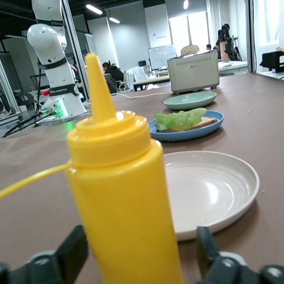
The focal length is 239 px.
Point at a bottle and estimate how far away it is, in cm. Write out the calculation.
Position in the image: (124, 209)
Edge pixels: (69, 185), (164, 169)
Apparent size = √((164 − 69)² + (185 − 169)²) = 96 px
True size ≈ 4.3 cm
Distance = focal length × true size / apparent size = 239 × 4.3 / 96 = 10.7 cm
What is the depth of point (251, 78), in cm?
130.3
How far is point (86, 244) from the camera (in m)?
0.156
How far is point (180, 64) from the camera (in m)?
1.195
